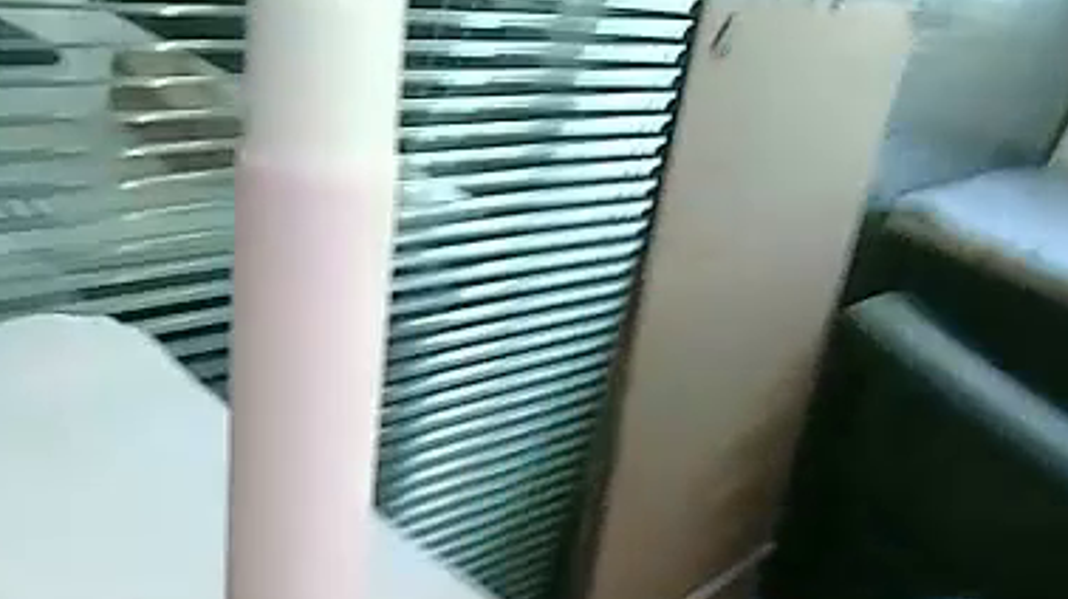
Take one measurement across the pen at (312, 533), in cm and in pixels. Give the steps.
Real size ≈ 1.3 cm
Edge pixels: (227, 529), (368, 536)
Size in pixels = √((368 - 227)² + (536 - 529)²) = 141 px
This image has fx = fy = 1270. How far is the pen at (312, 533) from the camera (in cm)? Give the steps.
Depth = focal length × real size / size in pixels = 1270 × 1.3 / 141 = 11.7 cm
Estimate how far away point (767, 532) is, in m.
1.702
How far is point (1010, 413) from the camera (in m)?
0.537
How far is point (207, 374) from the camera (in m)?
1.016
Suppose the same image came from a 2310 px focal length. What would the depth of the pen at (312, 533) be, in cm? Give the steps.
Depth = focal length × real size / size in pixels = 2310 × 1.3 / 141 = 21.3 cm
